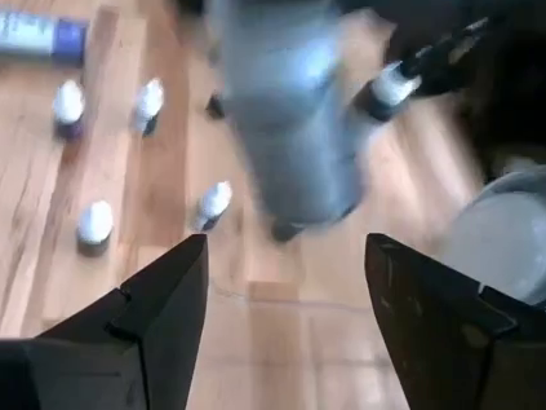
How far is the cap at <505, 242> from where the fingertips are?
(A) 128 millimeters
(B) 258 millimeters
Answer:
(B)
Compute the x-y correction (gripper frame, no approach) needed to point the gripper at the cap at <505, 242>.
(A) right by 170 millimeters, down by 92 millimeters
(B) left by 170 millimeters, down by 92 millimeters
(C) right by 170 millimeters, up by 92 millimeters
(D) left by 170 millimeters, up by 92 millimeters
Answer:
(A)
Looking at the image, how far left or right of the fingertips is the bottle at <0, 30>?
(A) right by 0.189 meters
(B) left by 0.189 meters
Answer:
(B)
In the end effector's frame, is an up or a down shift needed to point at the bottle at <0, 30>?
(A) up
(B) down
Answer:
(A)
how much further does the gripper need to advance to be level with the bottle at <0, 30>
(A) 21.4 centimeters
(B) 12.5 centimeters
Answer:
(A)
